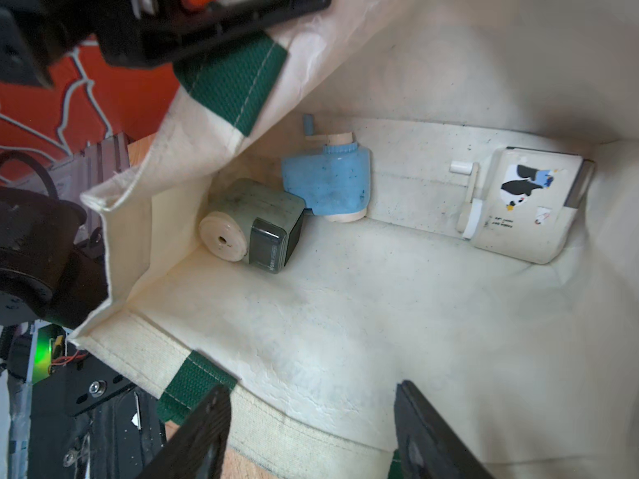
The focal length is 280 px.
how far is the hand from the penguin sticker seen at 523,178 at the finger tips
Use mm.
211 mm

